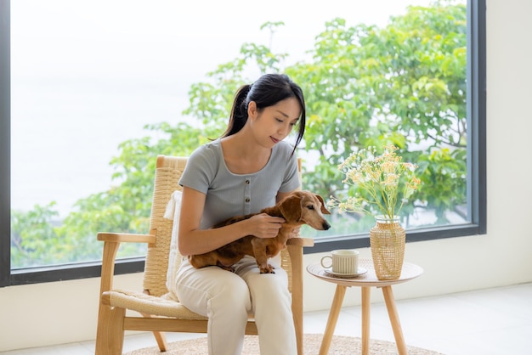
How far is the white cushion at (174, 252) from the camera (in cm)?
246.7
